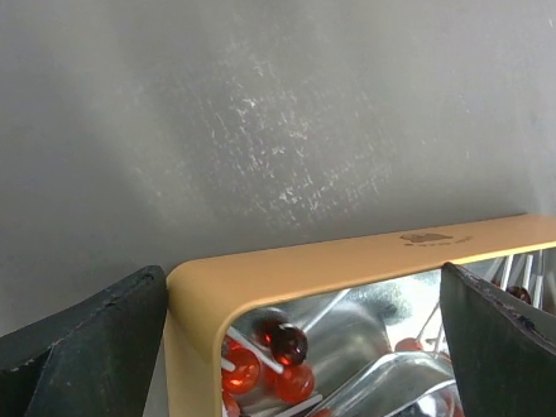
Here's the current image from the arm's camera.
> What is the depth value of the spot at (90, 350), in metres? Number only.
0.099
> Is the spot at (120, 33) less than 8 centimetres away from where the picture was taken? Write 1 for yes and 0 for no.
0
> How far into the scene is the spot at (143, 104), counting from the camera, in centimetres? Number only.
15.0
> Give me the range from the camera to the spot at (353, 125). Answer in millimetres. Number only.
184
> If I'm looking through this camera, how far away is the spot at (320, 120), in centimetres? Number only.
17.8
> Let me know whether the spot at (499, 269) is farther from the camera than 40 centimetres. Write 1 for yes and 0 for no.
0
